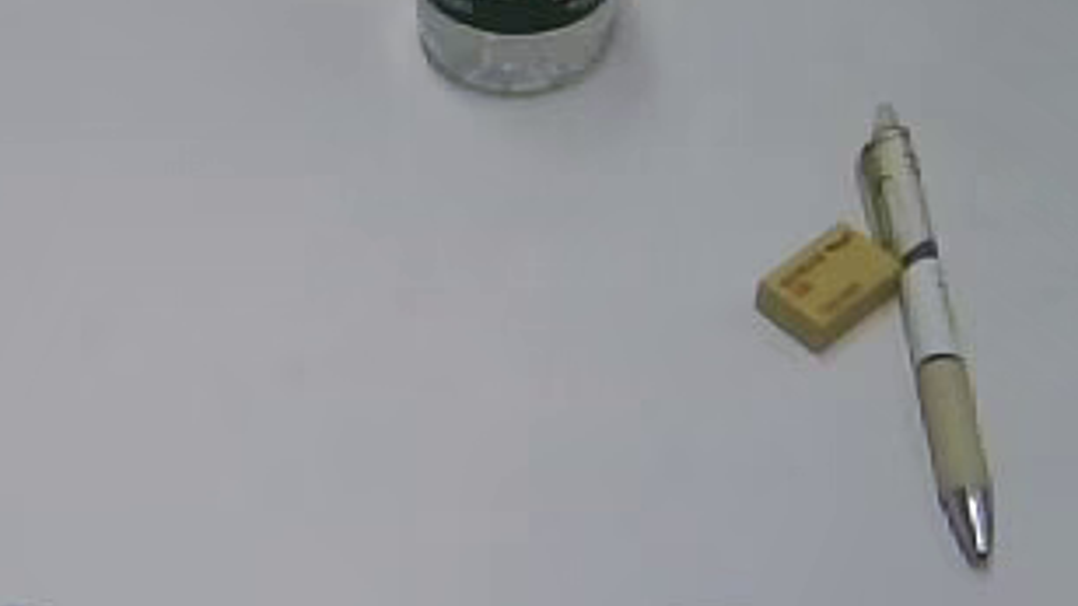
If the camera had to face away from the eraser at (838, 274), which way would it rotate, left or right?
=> left
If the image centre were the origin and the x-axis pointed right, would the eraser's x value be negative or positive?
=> positive
